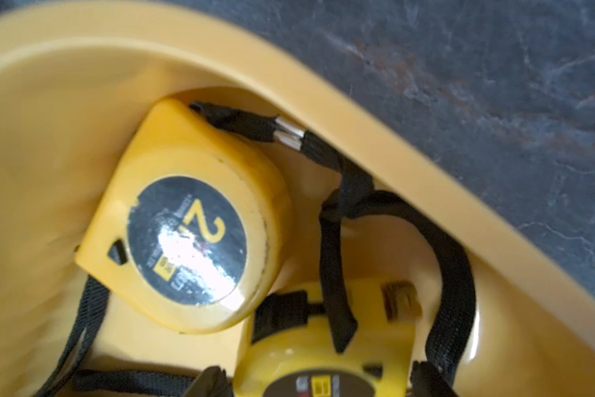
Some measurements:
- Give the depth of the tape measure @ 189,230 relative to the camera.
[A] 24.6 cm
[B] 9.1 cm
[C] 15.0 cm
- [B] 9.1 cm
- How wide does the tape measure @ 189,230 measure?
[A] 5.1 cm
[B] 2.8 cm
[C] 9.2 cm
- [A] 5.1 cm
